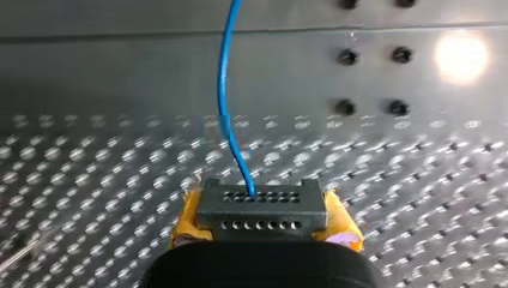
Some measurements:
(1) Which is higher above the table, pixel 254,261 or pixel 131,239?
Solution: It's pixel 254,261.
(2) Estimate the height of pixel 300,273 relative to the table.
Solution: It's 160mm up.
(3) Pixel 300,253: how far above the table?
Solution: Its height is 154mm.
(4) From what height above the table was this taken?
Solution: It's 225mm up.
